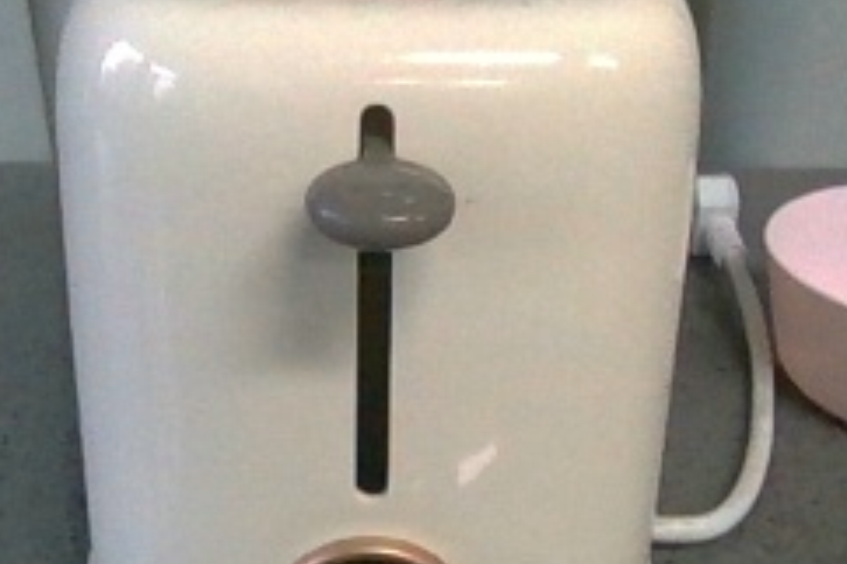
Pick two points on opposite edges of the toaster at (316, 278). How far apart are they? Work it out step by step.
Physical size: about 11.7 cm
Endpoints: (68, 278), (680, 278)
Size in the image = 680 - 68 = 612 px
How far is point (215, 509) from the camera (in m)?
0.276
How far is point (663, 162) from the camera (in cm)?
25.2
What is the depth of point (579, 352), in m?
0.261
